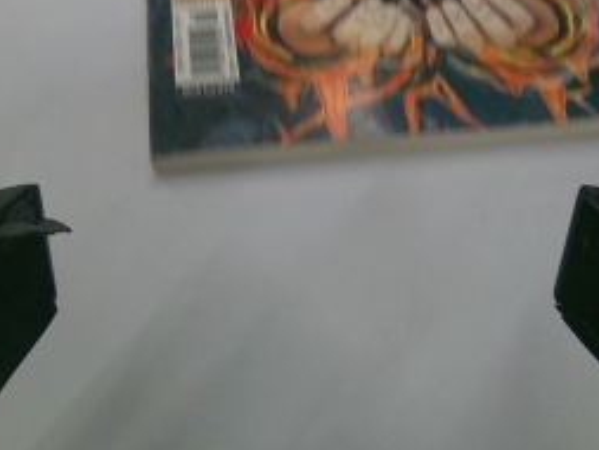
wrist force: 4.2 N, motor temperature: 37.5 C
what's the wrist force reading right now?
the wrist force reads 4.2 N.
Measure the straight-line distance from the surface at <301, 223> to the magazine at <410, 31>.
~7.7 centimetres.
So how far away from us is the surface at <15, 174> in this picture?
~14.7 centimetres.
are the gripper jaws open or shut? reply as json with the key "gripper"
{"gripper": "open"}
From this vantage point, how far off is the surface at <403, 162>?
~16.1 centimetres.
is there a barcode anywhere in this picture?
yes, there's a barcode in view.
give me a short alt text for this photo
colorful illustrated book between dark gripper fingers
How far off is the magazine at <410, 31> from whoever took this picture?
~17.1 centimetres.
